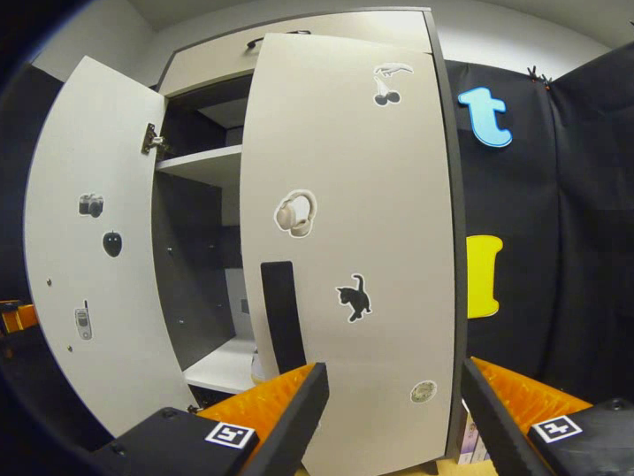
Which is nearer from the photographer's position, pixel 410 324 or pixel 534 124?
pixel 410 324

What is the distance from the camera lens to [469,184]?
0.81 meters

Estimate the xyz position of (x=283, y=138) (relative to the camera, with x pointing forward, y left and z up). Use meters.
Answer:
(0.331, 0.047, 0.138)

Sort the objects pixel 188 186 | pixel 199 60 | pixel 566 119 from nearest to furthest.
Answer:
1. pixel 199 60
2. pixel 188 186
3. pixel 566 119

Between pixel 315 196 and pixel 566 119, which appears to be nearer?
pixel 315 196

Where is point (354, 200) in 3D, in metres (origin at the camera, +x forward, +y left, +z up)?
(0.333, -0.044, 0.051)

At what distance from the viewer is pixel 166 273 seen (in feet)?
1.63

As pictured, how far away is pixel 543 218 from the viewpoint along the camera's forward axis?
0.77 metres

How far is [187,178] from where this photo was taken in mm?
575

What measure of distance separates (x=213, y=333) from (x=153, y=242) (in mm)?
303

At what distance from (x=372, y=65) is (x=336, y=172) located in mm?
193

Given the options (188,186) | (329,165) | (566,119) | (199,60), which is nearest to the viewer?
(329,165)

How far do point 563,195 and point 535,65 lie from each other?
2.485 ft

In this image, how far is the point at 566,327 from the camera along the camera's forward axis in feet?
2.27

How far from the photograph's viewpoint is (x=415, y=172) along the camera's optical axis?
1.084 ft

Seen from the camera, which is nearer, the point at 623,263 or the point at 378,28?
the point at 378,28

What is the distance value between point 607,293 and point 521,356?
442 millimetres

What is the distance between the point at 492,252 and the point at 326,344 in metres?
0.74

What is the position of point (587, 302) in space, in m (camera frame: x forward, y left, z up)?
(0.612, -0.905, -0.264)

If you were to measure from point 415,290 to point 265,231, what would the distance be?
0.20m

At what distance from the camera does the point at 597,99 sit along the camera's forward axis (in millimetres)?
495

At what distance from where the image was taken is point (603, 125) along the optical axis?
1.649 ft

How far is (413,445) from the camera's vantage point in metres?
0.34
